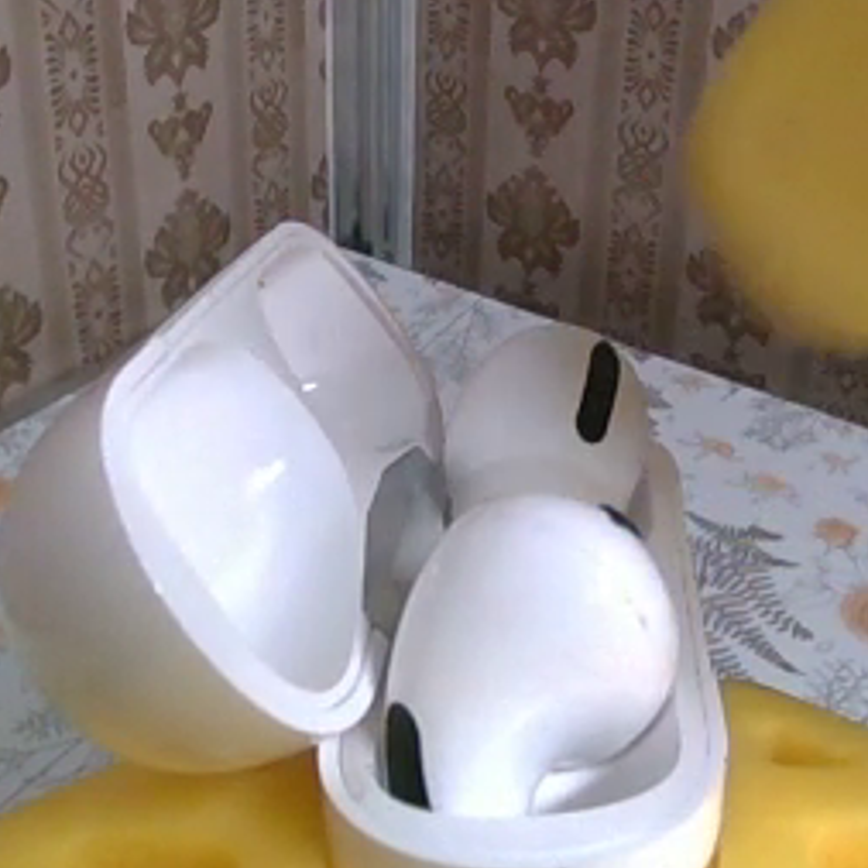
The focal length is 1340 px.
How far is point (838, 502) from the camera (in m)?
0.618
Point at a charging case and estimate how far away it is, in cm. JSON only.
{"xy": [221, 519], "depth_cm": 6.9}
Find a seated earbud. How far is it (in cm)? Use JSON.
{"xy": [533, 650], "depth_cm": 6.7}
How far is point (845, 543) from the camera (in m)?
0.592
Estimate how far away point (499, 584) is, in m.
0.069
